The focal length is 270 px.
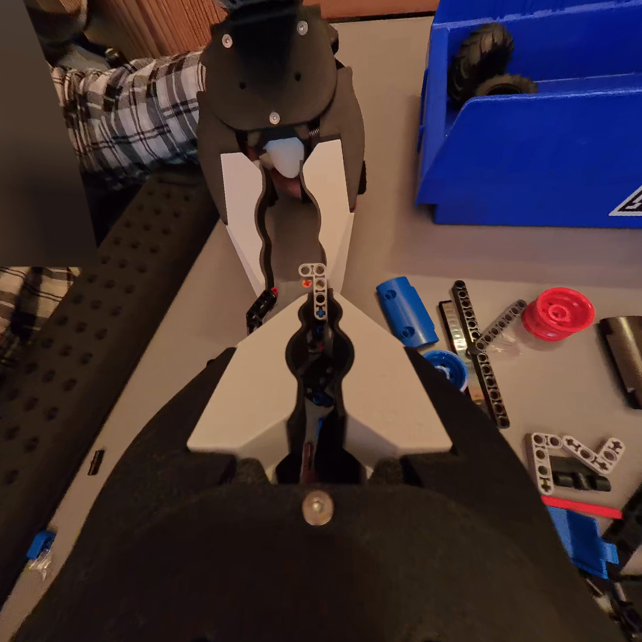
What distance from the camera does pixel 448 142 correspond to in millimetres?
157

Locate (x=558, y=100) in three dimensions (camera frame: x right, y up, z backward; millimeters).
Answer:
(113, 105, -128)

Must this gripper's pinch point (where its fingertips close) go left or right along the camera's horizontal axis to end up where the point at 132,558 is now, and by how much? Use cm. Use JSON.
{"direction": "left", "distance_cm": 3.1}

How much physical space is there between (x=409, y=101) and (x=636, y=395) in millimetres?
331

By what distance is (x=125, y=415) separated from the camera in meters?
0.211

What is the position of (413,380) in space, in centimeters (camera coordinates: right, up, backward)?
(2.8, -1.8, -8.2)

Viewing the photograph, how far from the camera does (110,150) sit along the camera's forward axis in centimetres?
29.0

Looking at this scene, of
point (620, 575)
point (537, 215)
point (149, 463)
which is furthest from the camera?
point (537, 215)

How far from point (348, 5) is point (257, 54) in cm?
38.4

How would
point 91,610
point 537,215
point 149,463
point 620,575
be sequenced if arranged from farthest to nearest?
point 537,215 → point 620,575 → point 149,463 → point 91,610

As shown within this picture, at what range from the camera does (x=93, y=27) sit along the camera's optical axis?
15.91 inches

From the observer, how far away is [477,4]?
237 mm

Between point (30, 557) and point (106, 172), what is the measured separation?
0.364 metres

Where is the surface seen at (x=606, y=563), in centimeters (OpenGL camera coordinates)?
(14.0, -11.9, -13.2)

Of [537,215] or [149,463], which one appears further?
[537,215]

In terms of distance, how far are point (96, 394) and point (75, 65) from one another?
45.1cm

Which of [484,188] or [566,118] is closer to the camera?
[566,118]

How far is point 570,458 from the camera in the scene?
15.4cm

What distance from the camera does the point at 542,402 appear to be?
0.168 m

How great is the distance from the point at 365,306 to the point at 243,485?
0.572 ft

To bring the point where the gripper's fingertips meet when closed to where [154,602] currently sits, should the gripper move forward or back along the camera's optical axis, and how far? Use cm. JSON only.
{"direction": "back", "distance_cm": 11.4}

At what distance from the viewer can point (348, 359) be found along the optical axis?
101 mm

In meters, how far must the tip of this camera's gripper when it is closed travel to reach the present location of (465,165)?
0.125

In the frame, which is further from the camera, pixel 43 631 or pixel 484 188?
pixel 484 188

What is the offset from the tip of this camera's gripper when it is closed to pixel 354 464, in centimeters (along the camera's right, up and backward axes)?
(2.0, -10.3, -1.3)

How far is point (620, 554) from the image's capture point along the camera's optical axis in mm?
132

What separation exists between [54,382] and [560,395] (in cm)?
35.9
